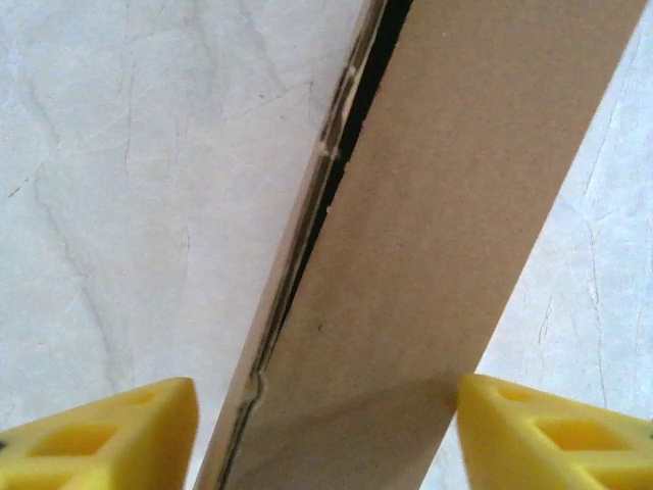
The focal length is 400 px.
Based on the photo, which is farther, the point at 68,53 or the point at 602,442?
the point at 68,53

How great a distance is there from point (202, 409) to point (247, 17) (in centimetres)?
25.4

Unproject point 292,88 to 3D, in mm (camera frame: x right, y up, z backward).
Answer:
(-17, 97, -246)

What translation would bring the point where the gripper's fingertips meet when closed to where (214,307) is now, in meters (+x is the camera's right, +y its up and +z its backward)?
(-0.070, -0.005, -0.169)

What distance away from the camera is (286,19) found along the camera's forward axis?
24.2 centimetres

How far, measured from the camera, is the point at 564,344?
10.37 inches

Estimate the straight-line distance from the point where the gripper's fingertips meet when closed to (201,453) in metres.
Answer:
0.226

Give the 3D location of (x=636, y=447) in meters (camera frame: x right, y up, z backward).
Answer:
(0.048, -0.031, -0.060)

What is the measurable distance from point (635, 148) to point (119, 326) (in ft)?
1.148

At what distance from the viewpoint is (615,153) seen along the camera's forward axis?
24.9 centimetres

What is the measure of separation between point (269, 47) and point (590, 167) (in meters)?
0.214

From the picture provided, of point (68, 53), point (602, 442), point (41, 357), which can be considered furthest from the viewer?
point (41, 357)

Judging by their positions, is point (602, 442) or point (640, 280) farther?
point (640, 280)

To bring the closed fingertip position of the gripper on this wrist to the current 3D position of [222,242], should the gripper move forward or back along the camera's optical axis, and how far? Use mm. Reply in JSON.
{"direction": "forward", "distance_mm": 165}

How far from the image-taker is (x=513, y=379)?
266 mm

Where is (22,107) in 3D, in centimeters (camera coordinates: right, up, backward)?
(-18.6, 8.7, -24.8)

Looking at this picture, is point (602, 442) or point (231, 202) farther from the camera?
point (231, 202)

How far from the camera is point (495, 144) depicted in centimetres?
8.5

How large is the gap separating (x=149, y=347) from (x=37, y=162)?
0.138 meters

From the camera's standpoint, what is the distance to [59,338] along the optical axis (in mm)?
265

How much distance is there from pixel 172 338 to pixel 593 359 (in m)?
0.280

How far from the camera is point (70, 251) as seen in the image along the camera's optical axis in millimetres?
258

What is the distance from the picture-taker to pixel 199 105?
0.248 m

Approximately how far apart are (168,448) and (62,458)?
0.072 feet

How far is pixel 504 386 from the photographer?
0.082 m

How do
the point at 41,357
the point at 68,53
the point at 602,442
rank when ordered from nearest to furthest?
the point at 602,442
the point at 68,53
the point at 41,357

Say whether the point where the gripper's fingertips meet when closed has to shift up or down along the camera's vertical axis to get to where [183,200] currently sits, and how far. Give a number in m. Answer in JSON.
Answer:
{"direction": "up", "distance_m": 0.064}
